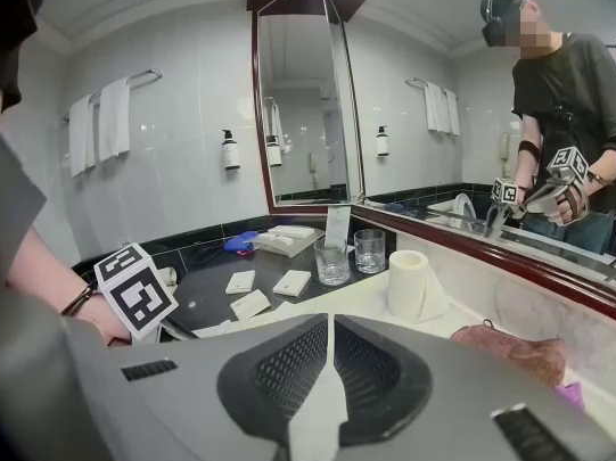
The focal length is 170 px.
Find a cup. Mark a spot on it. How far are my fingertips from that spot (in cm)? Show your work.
Where the fingertips would meet: at (319, 307), depth ≈ 10.7 cm
Cup: at (369, 241), depth ≈ 38.8 cm
Forward = object depth - fingertip depth = 38.8 - 10.7 = 28.1 cm
Right of the fingertips ≈ 9.8 cm
Down from the fingertips ≈ -1.9 cm
Distance = √(forward² + right² + down²) = √(28.1² + 9.8² + (-1.9)²) = 29.8 cm
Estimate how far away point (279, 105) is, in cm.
75.0
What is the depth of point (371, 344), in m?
0.072
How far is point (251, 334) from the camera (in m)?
0.075
